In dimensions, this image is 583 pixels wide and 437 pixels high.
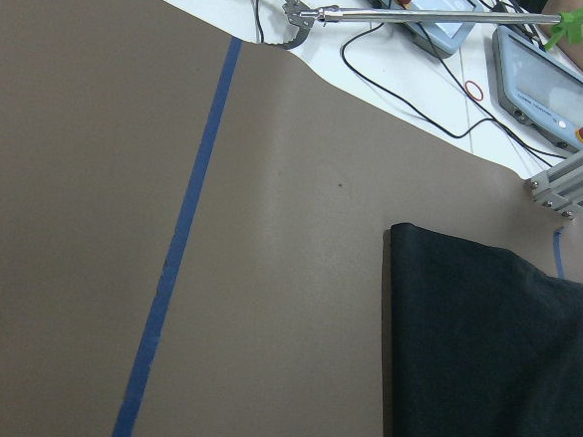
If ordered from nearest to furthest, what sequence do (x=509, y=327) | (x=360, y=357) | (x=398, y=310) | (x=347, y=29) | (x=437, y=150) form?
(x=360, y=357), (x=398, y=310), (x=509, y=327), (x=437, y=150), (x=347, y=29)

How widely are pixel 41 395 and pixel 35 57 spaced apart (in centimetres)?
22.7

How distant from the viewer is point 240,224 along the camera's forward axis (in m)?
0.34

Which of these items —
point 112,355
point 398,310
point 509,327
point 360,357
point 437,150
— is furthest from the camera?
point 437,150

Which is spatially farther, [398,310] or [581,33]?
[581,33]

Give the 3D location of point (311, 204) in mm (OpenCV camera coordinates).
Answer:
(16, -11, 379)

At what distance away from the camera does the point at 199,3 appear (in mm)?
577

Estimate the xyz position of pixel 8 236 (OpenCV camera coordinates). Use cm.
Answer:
(-16.3, 1.0, 26.3)

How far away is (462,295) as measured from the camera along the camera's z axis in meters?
0.41

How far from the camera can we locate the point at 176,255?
1.001ft

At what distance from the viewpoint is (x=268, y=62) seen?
0.43 metres

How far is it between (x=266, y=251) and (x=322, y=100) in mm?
177

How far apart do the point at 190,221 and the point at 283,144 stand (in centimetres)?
11.6

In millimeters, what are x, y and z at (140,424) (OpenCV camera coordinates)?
(-83, 113, 252)

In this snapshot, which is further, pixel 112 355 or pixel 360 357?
pixel 360 357

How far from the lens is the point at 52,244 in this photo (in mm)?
272

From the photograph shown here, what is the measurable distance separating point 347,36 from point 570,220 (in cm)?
39.6

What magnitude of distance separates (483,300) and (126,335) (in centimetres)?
30.9

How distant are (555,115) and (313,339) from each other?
735 mm

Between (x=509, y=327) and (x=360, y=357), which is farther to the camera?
(x=509, y=327)

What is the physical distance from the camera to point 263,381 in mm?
295

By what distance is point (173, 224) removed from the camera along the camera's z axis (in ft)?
1.03

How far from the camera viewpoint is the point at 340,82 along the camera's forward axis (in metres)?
0.64
